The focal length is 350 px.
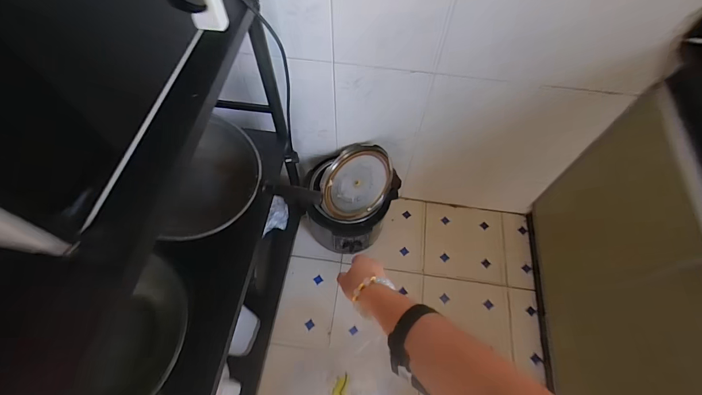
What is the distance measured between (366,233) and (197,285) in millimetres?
568

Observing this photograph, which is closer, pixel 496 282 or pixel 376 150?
pixel 376 150

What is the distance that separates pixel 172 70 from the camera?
44.4cm

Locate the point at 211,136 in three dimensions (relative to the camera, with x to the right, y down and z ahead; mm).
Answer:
(-331, -143, 821)

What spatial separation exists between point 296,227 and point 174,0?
90.4 centimetres

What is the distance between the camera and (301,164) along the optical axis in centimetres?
126.9

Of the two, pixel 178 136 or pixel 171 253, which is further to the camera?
pixel 171 253

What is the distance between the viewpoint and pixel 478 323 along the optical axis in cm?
119.1

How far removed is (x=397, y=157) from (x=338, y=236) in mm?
321

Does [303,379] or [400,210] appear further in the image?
[400,210]

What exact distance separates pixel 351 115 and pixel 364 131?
0.080 meters

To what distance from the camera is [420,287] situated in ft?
4.059

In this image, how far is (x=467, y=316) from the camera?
3.946 ft

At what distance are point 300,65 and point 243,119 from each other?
30.6 cm

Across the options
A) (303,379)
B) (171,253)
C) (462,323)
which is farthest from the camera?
(462,323)

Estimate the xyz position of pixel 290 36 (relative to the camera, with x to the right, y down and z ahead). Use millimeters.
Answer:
(-143, -381, 822)

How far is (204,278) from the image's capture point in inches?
26.53

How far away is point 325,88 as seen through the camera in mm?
965

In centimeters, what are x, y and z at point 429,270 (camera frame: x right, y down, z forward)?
(28.8, 26.9, 127.7)

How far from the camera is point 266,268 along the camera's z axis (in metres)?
1.111

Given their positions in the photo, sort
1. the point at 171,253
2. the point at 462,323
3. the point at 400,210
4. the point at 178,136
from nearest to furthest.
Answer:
the point at 178,136 < the point at 171,253 < the point at 462,323 < the point at 400,210

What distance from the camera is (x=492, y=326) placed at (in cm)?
118.8

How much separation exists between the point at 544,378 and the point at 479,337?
0.218 meters
